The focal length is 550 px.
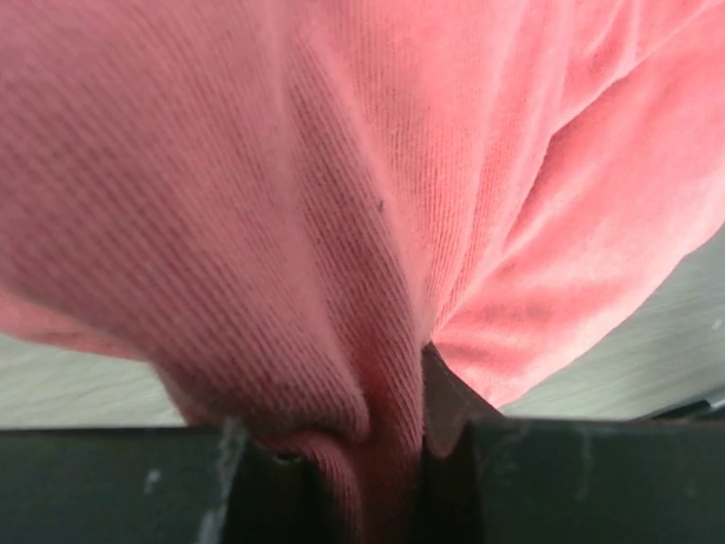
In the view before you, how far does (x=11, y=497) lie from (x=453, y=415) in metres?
0.061

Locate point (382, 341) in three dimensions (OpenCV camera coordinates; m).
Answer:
(0.003, 0.010, 0.077)

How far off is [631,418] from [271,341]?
1.462 feet

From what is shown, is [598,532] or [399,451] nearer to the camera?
[598,532]

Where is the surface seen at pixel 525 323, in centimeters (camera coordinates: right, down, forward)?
(5.3, 1.7, 17.5)

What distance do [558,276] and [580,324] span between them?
27 millimetres

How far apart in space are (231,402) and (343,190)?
0.100 feet

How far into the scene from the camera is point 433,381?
0.325 feet

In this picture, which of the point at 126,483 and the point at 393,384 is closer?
the point at 126,483

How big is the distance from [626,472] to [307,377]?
45 millimetres

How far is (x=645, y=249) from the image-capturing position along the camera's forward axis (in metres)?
0.199

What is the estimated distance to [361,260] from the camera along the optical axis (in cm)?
7.4

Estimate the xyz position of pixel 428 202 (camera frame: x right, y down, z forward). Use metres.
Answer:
(0.013, -0.014, 0.108)

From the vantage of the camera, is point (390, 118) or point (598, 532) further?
point (390, 118)

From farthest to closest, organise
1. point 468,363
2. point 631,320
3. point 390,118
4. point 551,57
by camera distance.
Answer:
point 631,320 → point 468,363 → point 551,57 → point 390,118

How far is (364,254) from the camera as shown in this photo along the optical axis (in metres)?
0.074

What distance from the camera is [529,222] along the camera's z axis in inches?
6.37

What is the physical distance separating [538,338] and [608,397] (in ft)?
0.816

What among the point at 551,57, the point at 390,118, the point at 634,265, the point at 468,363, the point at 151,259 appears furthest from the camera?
the point at 634,265

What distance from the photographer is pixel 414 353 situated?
79mm

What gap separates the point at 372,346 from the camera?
77mm

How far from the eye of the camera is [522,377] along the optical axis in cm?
18.4

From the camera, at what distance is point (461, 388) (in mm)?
96
